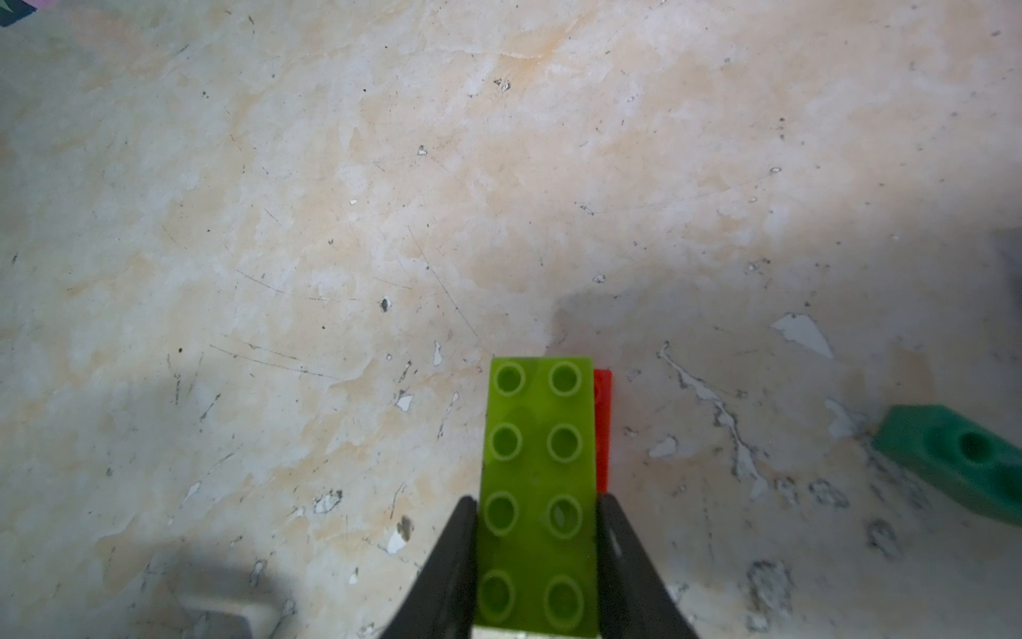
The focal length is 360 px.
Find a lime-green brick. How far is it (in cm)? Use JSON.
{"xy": [537, 491], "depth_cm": 8.6}
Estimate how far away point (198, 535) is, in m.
0.168
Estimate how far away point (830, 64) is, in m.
0.146
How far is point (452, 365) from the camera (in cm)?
15.6
